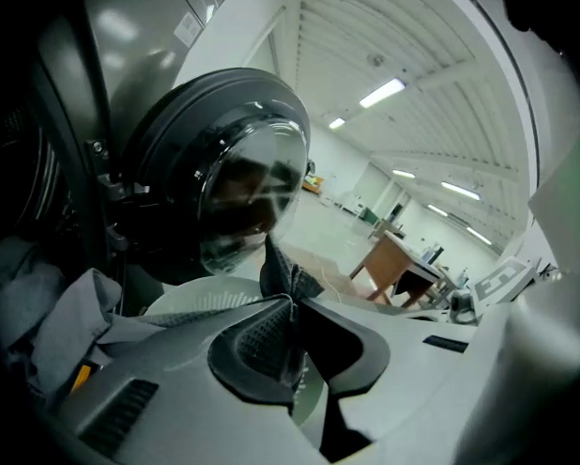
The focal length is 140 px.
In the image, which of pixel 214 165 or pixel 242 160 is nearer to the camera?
pixel 214 165

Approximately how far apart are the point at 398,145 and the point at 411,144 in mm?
515

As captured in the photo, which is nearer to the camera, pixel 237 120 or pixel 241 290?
pixel 237 120

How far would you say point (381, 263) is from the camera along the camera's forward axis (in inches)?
41.19

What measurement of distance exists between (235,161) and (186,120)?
0.071 meters

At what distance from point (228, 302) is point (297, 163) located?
1.338 ft

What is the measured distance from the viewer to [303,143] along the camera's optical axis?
0.285m

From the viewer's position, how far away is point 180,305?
0.251 meters

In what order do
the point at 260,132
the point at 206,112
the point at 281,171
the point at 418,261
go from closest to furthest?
the point at 206,112 → the point at 260,132 → the point at 281,171 → the point at 418,261

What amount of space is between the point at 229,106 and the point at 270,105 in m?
0.071

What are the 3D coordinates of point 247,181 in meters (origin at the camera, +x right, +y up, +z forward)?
(-0.062, 0.074, 0.196)

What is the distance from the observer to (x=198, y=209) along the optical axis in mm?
148

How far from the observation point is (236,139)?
5.61 inches

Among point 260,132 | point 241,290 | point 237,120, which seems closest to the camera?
point 237,120

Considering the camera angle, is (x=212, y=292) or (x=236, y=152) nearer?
(x=236, y=152)

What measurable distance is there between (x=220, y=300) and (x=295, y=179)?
14.69 inches

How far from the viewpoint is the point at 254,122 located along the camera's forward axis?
15.3 centimetres

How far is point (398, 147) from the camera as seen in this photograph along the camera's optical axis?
316.5 centimetres

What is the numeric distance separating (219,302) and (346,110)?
15.187 feet

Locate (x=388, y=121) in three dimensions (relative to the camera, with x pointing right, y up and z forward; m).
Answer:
(2.308, 2.609, 2.425)

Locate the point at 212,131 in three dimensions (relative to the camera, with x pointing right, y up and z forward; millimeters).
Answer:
(-83, 109, 122)

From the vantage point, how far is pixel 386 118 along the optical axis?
2.370 metres

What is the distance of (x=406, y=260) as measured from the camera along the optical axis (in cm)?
81.9
